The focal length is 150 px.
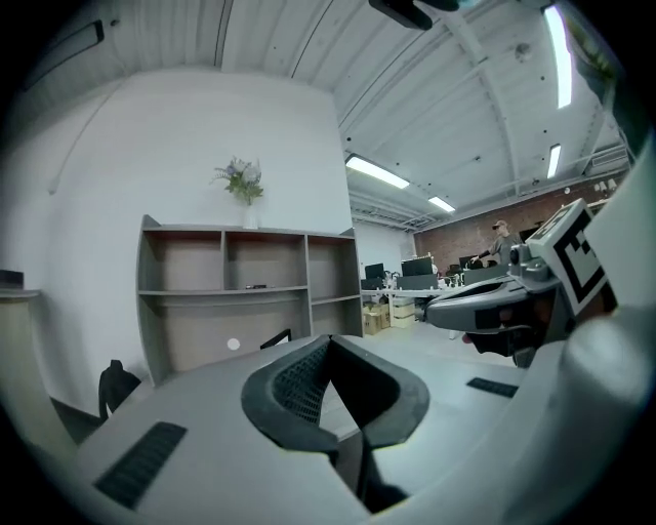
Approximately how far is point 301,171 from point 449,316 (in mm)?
946

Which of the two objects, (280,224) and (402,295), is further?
(402,295)

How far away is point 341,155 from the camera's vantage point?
99.8 centimetres

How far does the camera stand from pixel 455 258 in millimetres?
4182

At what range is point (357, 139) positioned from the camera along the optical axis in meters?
1.882

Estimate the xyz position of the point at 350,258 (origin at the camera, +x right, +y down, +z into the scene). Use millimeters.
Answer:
(114, -16, 793)

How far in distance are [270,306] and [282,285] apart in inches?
4.24

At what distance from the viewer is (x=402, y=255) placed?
482.4cm

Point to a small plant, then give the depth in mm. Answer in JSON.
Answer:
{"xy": [243, 183], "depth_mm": 542}

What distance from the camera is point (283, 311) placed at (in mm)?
672

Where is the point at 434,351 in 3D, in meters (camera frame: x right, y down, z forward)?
(1.463, 1.235, 1.715)

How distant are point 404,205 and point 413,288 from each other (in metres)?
2.522

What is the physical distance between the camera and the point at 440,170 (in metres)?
2.417

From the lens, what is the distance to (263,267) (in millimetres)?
664

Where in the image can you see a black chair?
(114, 388)

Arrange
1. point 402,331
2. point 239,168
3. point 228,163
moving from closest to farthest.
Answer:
point 239,168, point 228,163, point 402,331

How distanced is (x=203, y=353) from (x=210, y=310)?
0.624ft

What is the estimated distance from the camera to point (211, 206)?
57.9 centimetres

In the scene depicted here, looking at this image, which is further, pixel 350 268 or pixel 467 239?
pixel 467 239
